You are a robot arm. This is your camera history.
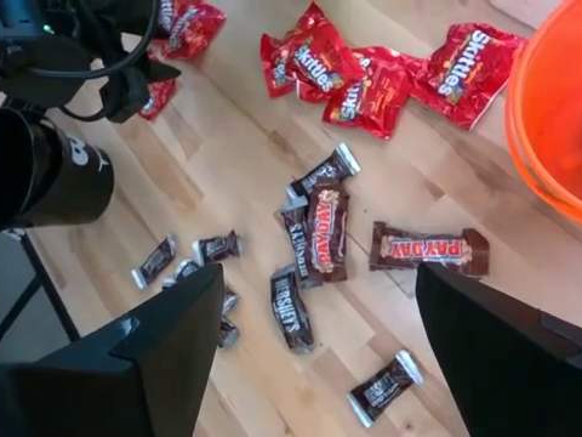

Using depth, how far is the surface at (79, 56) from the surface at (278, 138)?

~19.4 cm

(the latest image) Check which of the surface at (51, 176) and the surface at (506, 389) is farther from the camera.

the surface at (51, 176)

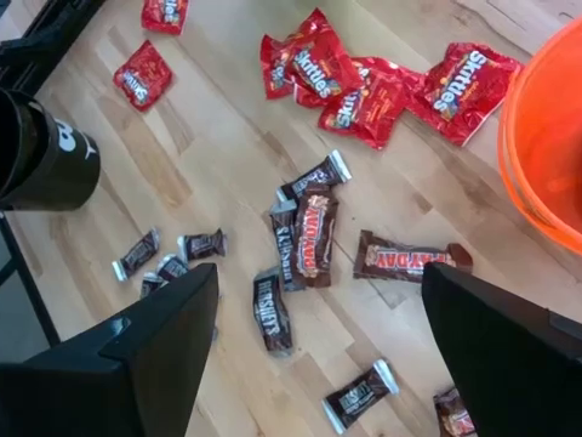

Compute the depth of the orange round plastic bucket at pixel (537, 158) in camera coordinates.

~30.5 cm

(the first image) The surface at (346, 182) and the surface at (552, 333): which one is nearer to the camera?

the surface at (552, 333)

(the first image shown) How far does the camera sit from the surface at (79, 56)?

~29.5 cm

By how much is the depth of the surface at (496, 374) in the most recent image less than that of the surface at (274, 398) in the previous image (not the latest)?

32.0 cm

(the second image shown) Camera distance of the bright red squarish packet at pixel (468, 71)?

~32.8 cm

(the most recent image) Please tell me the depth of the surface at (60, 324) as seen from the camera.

~51.5 cm

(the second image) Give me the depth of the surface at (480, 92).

~32.4 cm

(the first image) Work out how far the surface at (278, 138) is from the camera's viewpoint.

~41.5 cm

